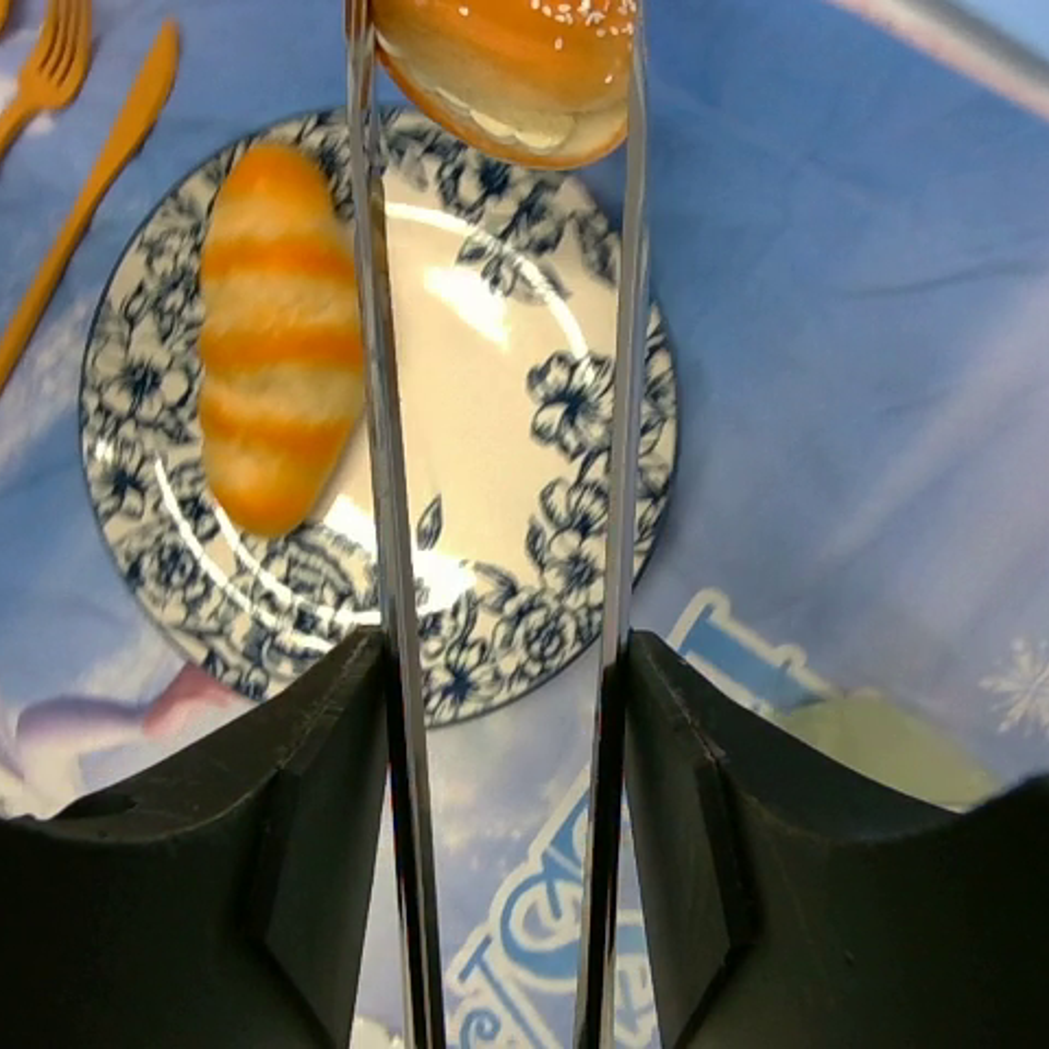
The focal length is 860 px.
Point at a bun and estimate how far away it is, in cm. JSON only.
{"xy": [523, 77], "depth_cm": 18.9}
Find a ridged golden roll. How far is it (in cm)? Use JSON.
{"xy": [280, 328], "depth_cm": 27.5}
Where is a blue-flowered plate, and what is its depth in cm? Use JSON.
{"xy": [503, 252], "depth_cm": 29.7}
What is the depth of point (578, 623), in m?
0.294
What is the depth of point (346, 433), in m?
0.298
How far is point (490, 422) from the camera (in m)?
0.306
